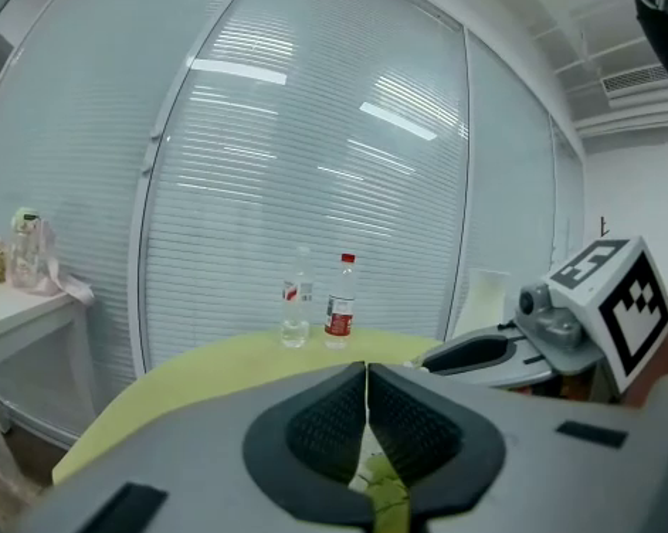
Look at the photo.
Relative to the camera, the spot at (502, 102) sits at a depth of 811 mm.
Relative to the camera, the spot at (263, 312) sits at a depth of 639 mm.
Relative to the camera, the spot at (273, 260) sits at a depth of 629 mm.
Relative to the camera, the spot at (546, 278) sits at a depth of 114 mm.
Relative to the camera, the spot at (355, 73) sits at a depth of 606 mm.
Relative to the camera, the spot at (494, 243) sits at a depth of 862 mm.
